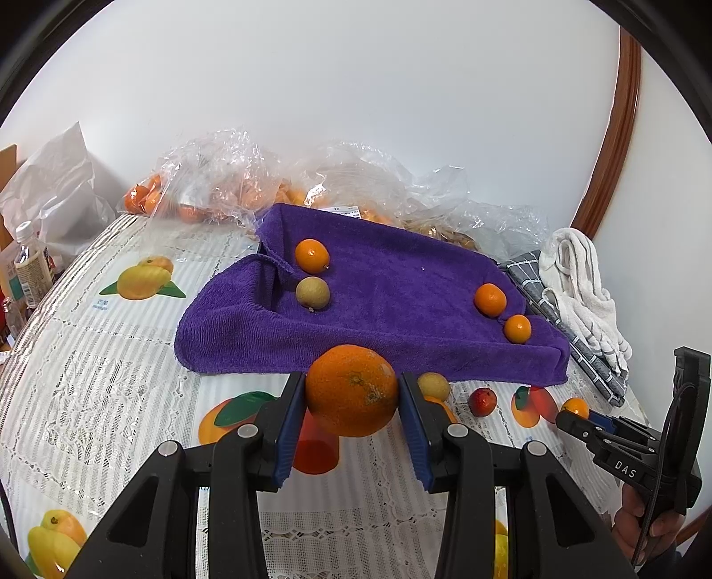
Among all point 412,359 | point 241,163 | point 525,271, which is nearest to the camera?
point 412,359

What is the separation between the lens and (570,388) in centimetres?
25.7

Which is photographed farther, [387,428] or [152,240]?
[152,240]

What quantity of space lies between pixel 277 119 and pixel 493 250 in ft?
1.49

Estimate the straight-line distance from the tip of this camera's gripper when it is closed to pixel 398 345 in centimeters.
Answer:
6.0

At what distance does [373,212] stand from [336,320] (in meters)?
0.22

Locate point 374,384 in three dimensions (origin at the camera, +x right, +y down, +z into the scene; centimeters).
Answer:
(0.9, 2.8, 10.2)

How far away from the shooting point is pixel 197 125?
31.3 centimetres

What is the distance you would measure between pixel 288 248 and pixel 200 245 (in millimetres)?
98

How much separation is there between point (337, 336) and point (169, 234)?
0.782 feet

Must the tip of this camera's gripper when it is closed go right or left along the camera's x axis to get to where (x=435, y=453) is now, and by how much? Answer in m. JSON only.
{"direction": "right", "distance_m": 0.024}

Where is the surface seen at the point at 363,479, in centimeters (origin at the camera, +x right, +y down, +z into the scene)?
(0.6, 9.7, 13.5)

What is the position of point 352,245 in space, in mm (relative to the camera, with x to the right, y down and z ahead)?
(0, -80, 335)

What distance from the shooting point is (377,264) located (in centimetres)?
31.9

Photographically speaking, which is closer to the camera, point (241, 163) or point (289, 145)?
point (241, 163)

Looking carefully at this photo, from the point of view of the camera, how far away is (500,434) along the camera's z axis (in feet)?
0.60

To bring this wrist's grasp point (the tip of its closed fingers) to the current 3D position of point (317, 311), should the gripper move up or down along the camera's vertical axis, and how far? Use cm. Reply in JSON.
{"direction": "up", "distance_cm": 3.3}

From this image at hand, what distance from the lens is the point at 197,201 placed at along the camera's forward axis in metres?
0.27

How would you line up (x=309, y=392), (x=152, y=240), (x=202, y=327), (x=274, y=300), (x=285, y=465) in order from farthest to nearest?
1. (x=152, y=240)
2. (x=274, y=300)
3. (x=202, y=327)
4. (x=309, y=392)
5. (x=285, y=465)

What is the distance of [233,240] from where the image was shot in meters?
0.28

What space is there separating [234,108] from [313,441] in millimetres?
454

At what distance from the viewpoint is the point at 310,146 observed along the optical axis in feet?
1.18

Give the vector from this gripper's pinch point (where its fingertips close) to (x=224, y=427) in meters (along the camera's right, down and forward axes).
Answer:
(-0.073, 0.032, 0.003)

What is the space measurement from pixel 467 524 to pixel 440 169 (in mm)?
433

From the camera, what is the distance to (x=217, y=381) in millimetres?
154

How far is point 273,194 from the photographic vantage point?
31.1 cm

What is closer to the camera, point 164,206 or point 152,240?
point 152,240
